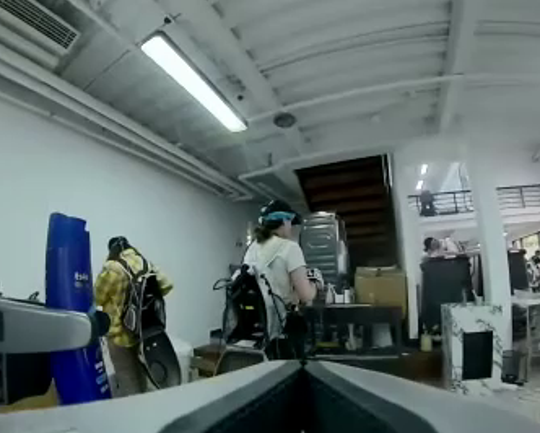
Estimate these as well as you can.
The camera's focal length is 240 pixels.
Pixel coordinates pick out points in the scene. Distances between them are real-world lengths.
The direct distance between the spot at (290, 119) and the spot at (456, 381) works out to 2.72 meters.
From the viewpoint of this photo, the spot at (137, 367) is 1.49 meters away.
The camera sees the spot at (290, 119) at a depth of 2.15 meters.
